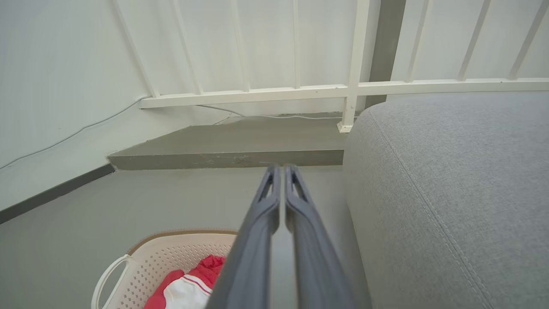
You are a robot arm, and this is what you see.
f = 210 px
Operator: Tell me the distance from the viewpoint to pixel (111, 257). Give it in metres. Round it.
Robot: 0.55
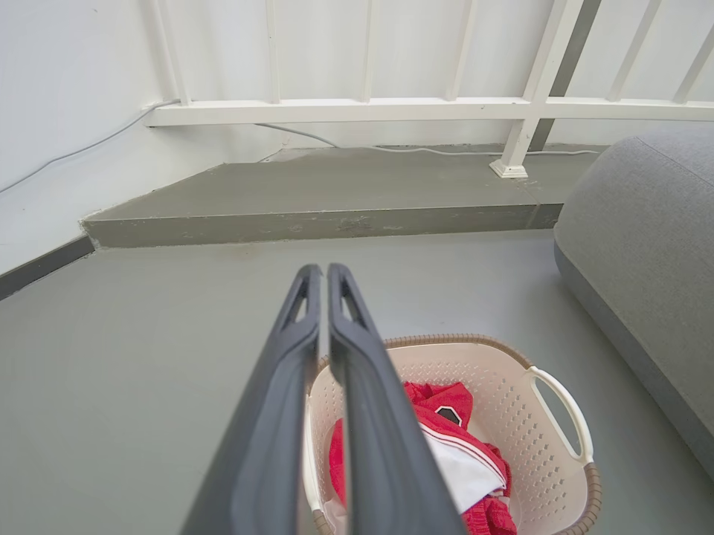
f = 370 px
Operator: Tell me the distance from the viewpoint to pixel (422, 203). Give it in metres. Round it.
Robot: 0.80
